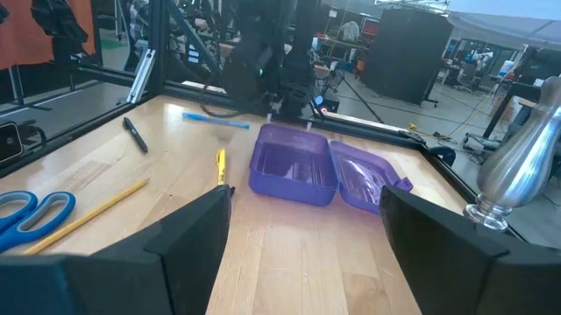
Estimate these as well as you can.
the yellow pen left-right offset from the jaws: 0.11 m to the left.
TCP delta to the scissors: 0.26 m to the left, 0.10 m down, 0.12 m forward.
gripper aim correction toward the yellow pencil at x=63, y=232: 0.23 m to the left, 0.12 m down.
